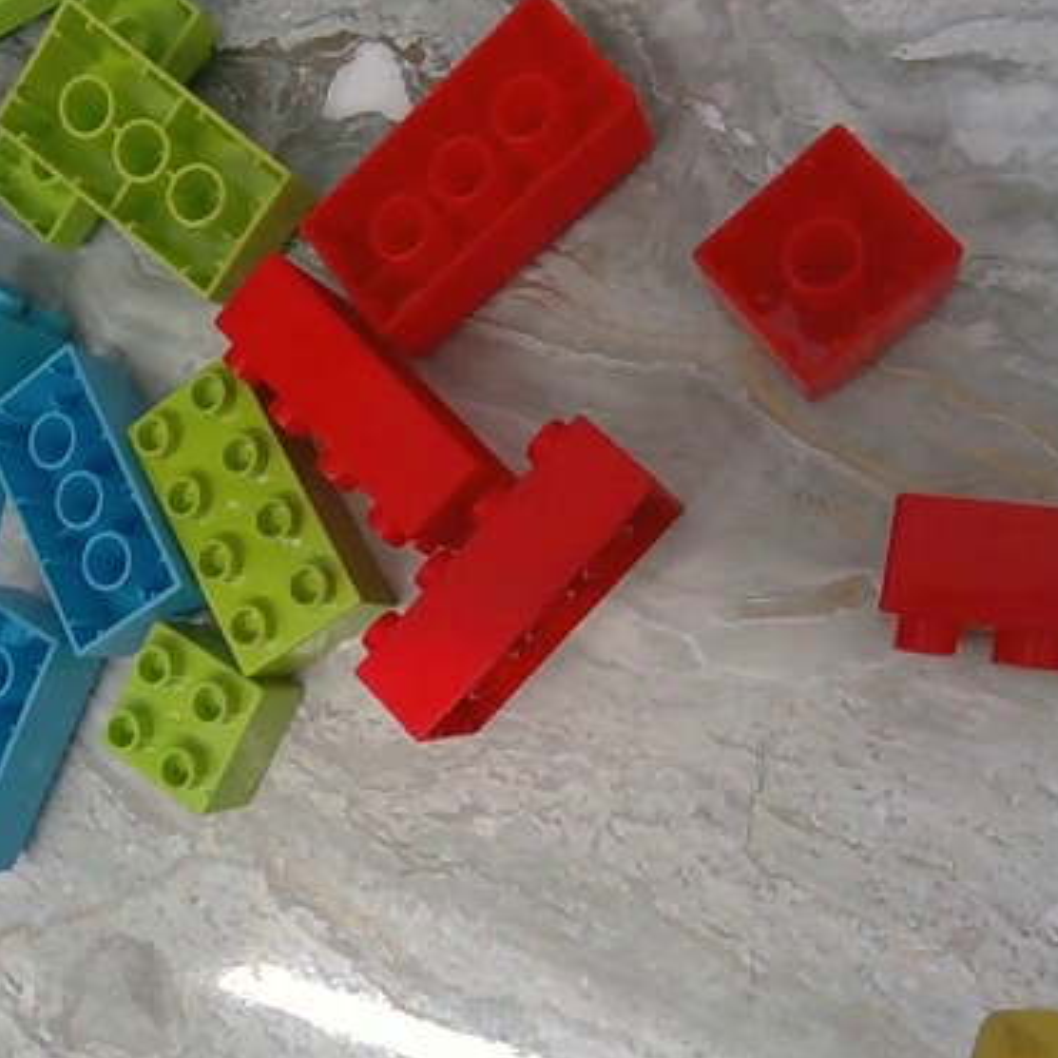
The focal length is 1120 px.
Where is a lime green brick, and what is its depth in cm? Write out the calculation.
Pixel: (98, 112)
Edge pixels: (102, 212), (193, 98)
Apparent size = √((193 − 102)² + (212 − 98)²) = 146 px
Real size ≈ 3.2 cm
Distance from the camera = focal length × real size ÷ apparent size = 1120 × 3.2 ÷ 146 = 24.5 cm
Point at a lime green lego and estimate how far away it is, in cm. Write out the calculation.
Pixel: (198, 725)
Edge pixels: (128, 683), (271, 754)
Apparent size = √((271 − 128)² + (754 − 683)²) = 160 px
Real size ≈ 3.5 cm
Distance from the camera = focal length × real size ÷ apparent size = 1120 × 3.5 ÷ 160 = 24.5 cm
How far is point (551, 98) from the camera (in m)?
0.208
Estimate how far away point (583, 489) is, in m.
0.195
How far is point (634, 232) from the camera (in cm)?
22.4
